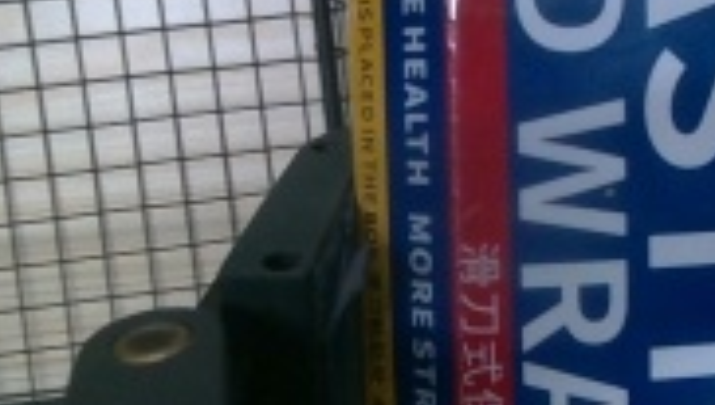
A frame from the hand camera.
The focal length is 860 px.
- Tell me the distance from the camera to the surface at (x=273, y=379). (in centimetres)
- 7 centimeters
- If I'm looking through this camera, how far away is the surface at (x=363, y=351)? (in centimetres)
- 8 centimeters
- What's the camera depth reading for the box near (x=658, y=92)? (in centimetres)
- 7 centimeters
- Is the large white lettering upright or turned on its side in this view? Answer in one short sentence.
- The large white lettering is turned on its side.
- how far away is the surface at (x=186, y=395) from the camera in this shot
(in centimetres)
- 6 centimeters
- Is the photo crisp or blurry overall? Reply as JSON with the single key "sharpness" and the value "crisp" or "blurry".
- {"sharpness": "blurry"}
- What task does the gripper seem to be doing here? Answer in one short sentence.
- It seems to be handling a printed package beside a wire grid, perhaps to pick it up or put it down.
